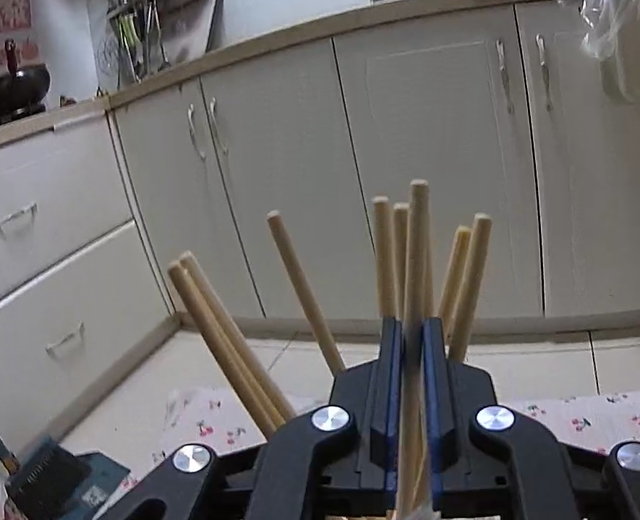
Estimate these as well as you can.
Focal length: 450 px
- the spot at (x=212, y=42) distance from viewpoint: 147 cm
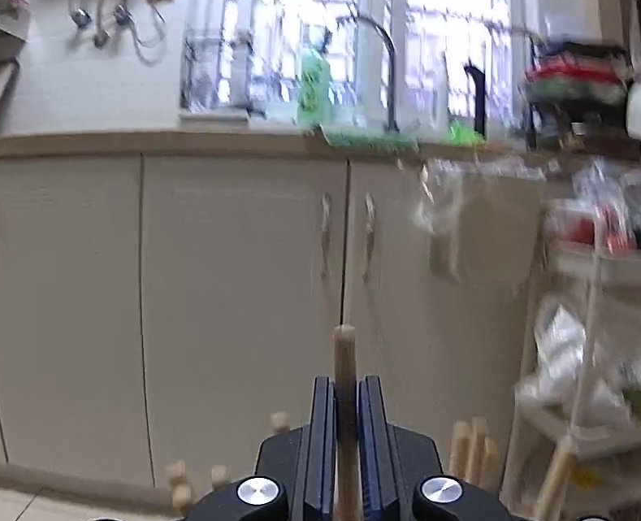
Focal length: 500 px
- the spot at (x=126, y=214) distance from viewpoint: 86 cm
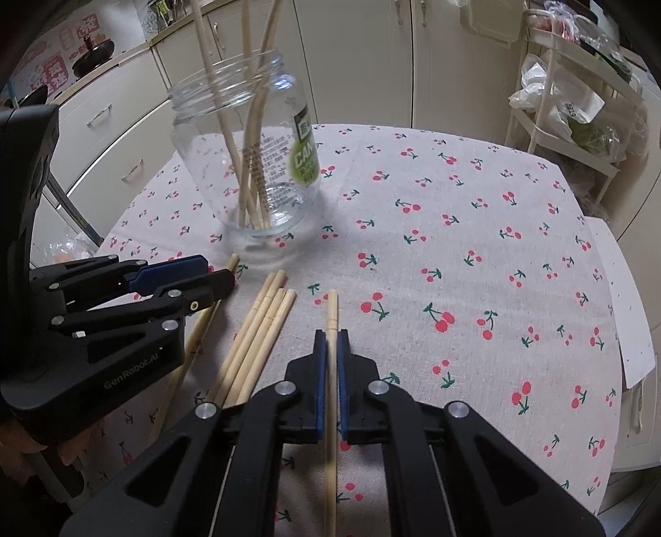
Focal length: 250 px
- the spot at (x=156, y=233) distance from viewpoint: 20 cm
